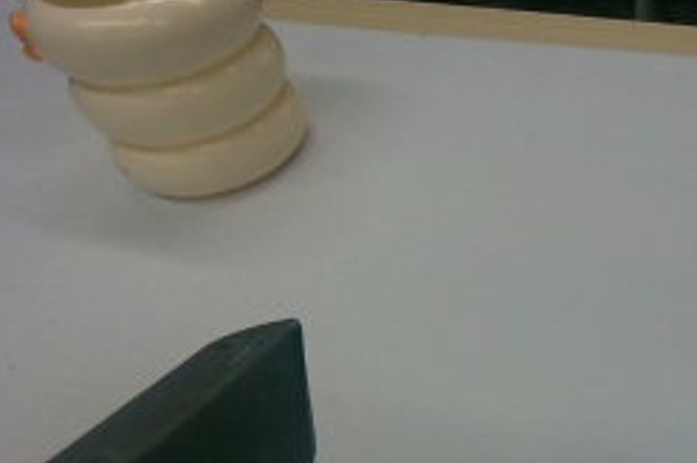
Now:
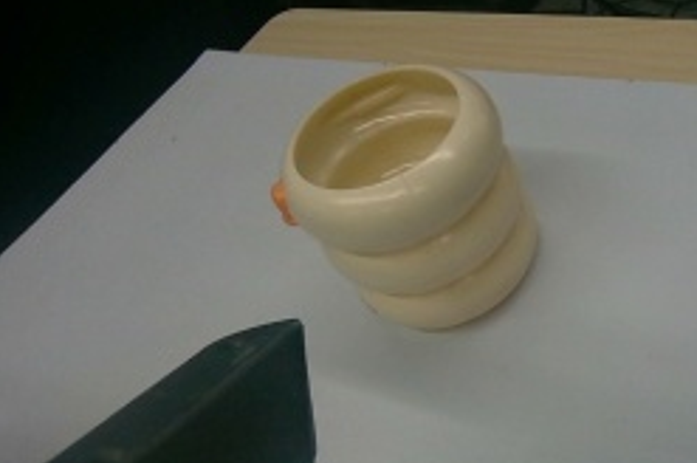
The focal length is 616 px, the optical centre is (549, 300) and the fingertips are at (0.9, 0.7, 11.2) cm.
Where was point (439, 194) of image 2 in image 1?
[183, 32]
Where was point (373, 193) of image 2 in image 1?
[113, 17]
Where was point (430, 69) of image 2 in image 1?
out of view
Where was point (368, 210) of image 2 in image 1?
[107, 35]
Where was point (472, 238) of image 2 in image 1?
[224, 95]
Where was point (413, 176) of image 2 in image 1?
[155, 8]
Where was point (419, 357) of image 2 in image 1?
[167, 223]
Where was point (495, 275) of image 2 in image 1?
[251, 145]
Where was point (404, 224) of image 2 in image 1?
[145, 55]
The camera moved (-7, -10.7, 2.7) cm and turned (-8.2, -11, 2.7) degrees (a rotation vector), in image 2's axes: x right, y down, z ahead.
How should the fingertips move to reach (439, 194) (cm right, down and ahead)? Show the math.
In image 1: (183, 32)
Lens distortion: small
Without the rotation = (183, 32) rotated by (8.2, 11, -2.7) degrees = (296, -34)
Disparity in y = -34 − 194 = -228 px
Pixels from centre = -34 − 300 = -334 px
Depth = (focal length × move down − pixels from centre × move ahead) ÷ disparity = (616 × (-10.7) − (-334) × 2.7) ÷ (-228) = (-6591.2 − (-901.8)) ÷ (-228) = -5689.4 ÷ (-228) = 25.0 cm
Right of the camera = (x − centre x) × depth ÷ focal length = (439 − 549) × 25.0 ÷ 616 = -4.5 cm
Down from the camera = (y − centre y) × depth ÷ focal length = (194 − 300) × 25.0 ÷ 616 = -4.3 cm
From the fingertips = (right, down, depth) − fingertips = (-4.5, -4.3, 25.0) − (0.9, 0.7, 11.2) = (-5.4, -5.0, 13.8) cm
Between the fingers? no
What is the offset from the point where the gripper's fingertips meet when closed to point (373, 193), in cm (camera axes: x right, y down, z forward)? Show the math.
In image 1: (113, 17)
Lens distortion: small
Without the rotation = (113, 17) rotated by (8.2, 11, -2.7) degrees = (234, -40)
Disparity in y = -40 − 193 = -233 px
Pixels from centre = -40 − 300 = -340 px
Depth = (focal length × move down − pixels from centre × move ahead) ÷ disparity = (616 × (-10.7) − (-340) × 2.7) ÷ (-233) = (-6591.2 − (-918)) ÷ (-233) = -5673.2 ÷ (-233) = 24.3 cm
Right of the camera = (x − centre x) × depth ÷ focal length = (373 − 549) × 24.3 ÷ 616 = -6.9 cm
Down from the camera = (y − centre y) × depth ÷ focal length = (193 − 300) × 24.3 ÷ 616 = -4.2 cm
From the fingertips = (right, down, depth) − fingertips = (-6.9, -4.2, 24.3) − (0.9, 0.7, 11.2) = (-7.8, -4.9, 13.1) cm
Between the fingers? no
